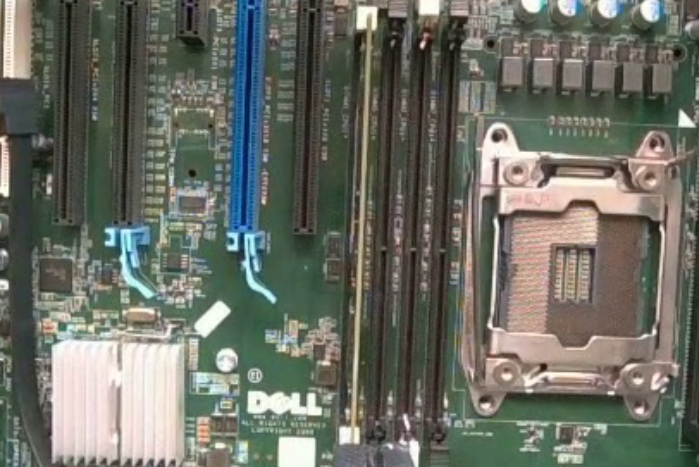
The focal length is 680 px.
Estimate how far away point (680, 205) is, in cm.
23.8
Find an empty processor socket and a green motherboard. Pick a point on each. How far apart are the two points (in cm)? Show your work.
Empty processor socket: at (572, 271), depth ≈ 23.9 cm
Green motherboard: at (214, 336), depth ≈ 24.2 cm
Difference in the image plane ≈ 12.9 cm
Depth difference = 24.2 − 23.9 = 0.3 cm
Distance = √(difference in the image plane² + depth difference²) = √(12.9² + 0.3²) = 12.9 cm
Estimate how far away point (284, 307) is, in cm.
24.1
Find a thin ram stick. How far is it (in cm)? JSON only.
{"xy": [362, 219], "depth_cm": 23.6}
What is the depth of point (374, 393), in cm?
23.8
